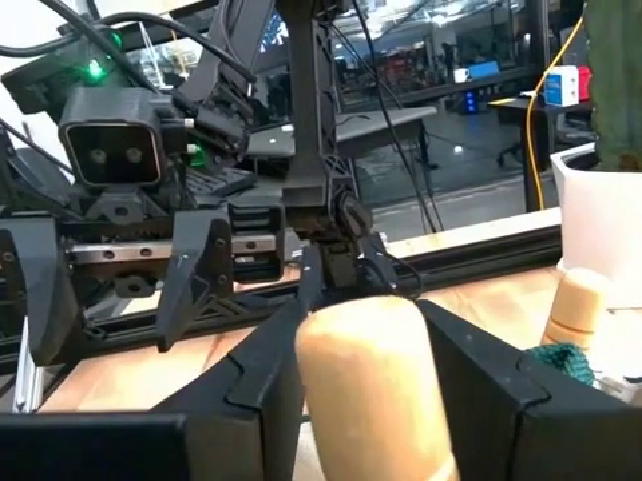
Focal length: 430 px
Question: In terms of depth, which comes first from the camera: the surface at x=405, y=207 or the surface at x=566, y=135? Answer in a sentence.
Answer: Comparing how far the surface at x=405, y=207 and the surface at x=566, y=135 are from the camera, the nearer is the surface at x=566, y=135.

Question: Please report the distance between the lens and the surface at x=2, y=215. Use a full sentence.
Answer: The distance from the camera to the surface at x=2, y=215 comes out to 0.23 metres.

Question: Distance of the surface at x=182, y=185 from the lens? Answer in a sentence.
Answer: The picture puts the surface at x=182, y=185 at a depth of 0.26 metres.

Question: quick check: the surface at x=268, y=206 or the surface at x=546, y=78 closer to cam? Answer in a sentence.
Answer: For the surface at x=268, y=206 versus the surface at x=546, y=78, closer to the camera is the surface at x=268, y=206.

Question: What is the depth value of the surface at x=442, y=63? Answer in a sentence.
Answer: In this image, the depth of the surface at x=442, y=63 is roughly 3.38 metres.

